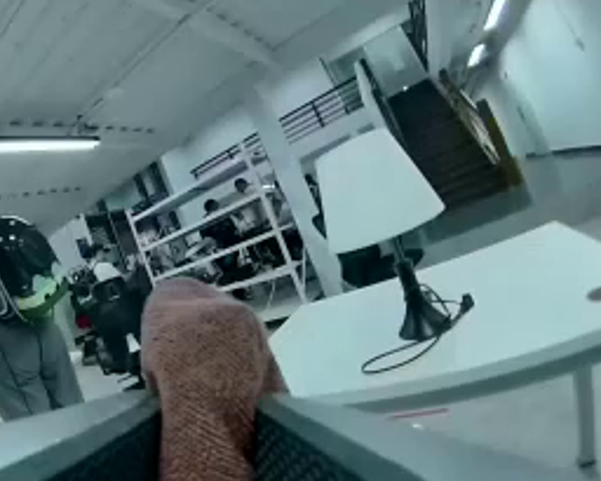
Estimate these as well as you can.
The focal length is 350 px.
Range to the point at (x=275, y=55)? 142.2 in
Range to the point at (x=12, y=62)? 71.8 in
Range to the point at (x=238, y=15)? 107.6 in
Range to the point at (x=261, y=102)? 149.3 in
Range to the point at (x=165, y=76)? 123.2 in
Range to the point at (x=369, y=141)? 23.4 in
